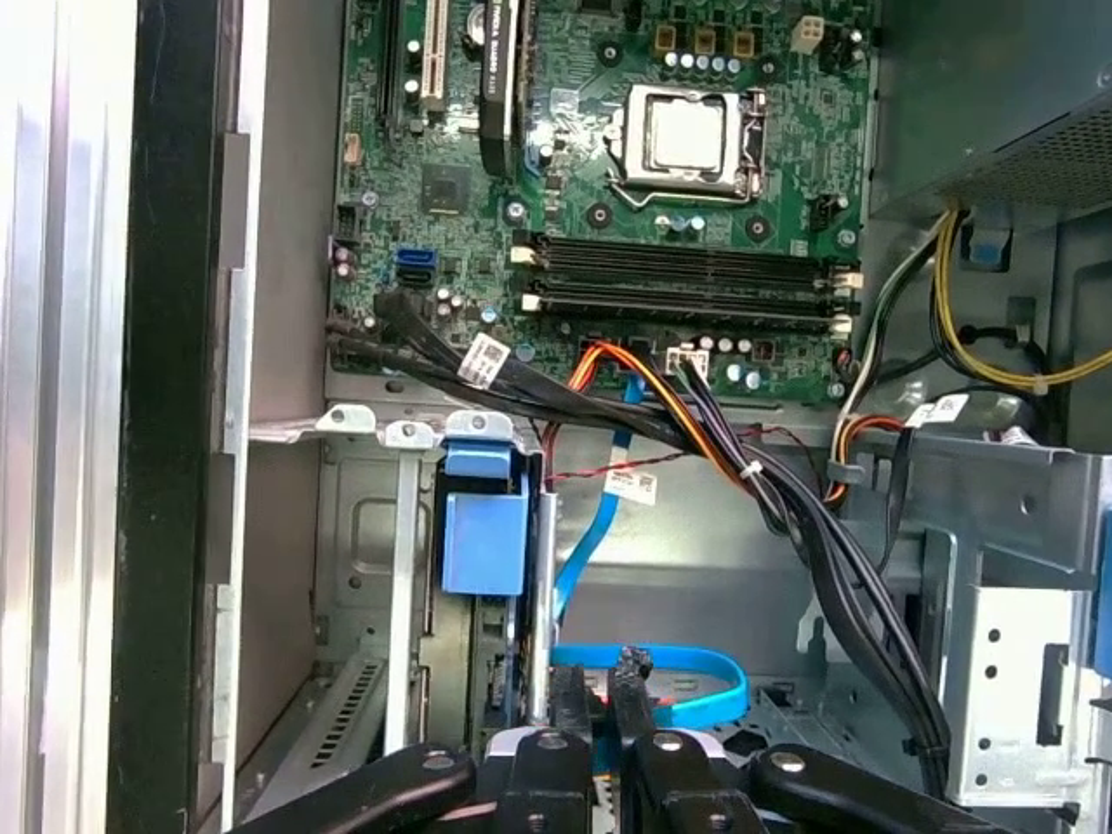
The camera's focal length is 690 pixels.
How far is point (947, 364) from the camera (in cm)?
30.2
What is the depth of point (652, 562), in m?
0.343
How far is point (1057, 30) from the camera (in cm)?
21.9
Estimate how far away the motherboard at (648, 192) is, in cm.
31.9
